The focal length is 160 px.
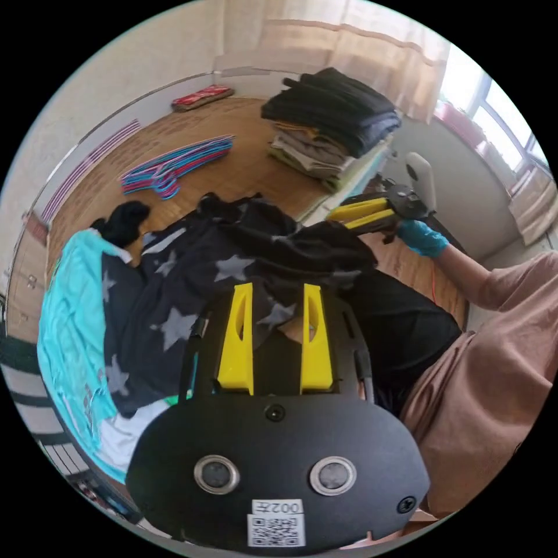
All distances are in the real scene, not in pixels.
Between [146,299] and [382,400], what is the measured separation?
487 millimetres

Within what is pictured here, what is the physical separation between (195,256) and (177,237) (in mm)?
95

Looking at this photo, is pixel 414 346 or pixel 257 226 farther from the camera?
pixel 257 226

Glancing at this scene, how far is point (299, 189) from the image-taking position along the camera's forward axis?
1.479ft

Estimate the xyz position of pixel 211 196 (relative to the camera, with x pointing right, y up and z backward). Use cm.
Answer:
(-18.4, 22.9, -37.2)

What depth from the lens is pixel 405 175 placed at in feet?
3.470

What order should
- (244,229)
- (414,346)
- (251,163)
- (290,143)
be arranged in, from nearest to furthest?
(414,346)
(244,229)
(290,143)
(251,163)

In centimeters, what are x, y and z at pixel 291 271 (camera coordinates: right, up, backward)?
(1.6, 2.3, -28.9)

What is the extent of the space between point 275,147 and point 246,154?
0.434ft

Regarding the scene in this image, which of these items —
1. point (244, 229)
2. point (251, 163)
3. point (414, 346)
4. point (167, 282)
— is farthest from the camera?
point (251, 163)

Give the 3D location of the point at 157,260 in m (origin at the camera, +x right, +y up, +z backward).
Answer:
(-0.292, 0.056, -0.319)

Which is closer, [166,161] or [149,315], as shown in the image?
[149,315]

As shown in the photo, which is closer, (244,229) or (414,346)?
(414,346)

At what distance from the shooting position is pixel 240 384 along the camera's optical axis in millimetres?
60

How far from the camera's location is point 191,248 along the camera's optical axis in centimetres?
32.8

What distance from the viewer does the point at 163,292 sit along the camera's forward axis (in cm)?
27.8

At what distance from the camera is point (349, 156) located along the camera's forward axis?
0.354 metres

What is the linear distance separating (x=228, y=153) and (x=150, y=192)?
13.28 inches

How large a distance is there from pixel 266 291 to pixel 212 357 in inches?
8.38

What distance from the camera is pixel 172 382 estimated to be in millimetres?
212

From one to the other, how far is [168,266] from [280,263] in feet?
0.813

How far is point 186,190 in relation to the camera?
1.420 feet

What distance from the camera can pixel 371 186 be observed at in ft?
4.172
